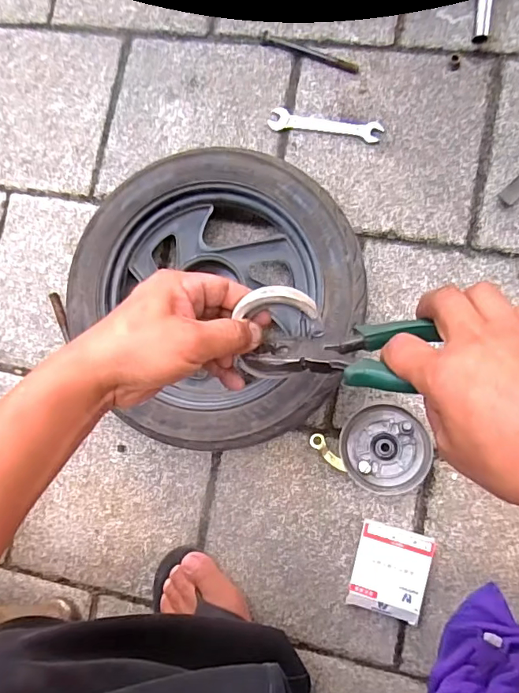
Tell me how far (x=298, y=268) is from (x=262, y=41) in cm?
32.4

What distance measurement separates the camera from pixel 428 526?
559 mm

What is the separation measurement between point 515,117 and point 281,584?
62.8cm

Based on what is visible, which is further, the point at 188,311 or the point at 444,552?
the point at 444,552

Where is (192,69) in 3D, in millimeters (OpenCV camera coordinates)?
(-91, -374, 645)

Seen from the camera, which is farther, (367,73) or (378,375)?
(367,73)

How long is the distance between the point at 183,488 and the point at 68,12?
26.70 inches

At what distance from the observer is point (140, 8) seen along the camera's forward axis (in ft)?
2.15

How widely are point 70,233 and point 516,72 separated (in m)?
0.60

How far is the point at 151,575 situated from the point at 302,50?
0.70m

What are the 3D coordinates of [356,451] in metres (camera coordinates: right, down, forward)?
(0.112, 0.120, 0.551)

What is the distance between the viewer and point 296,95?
2.034 feet

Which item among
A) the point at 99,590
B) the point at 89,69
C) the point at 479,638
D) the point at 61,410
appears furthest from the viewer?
the point at 89,69

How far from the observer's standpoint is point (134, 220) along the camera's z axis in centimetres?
56.7

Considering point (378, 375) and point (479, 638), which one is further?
point (479, 638)

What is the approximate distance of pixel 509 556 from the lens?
54.0 centimetres

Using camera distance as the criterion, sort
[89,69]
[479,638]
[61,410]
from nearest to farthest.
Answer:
[61,410]
[479,638]
[89,69]

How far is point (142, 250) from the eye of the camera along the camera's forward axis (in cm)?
58.5

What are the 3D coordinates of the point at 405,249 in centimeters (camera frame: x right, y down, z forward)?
(17.9, -11.9, 58.7)

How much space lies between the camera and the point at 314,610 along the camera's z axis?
1.861 feet

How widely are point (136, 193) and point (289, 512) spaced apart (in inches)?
16.61

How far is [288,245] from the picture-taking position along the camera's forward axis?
561mm

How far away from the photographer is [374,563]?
1.777ft
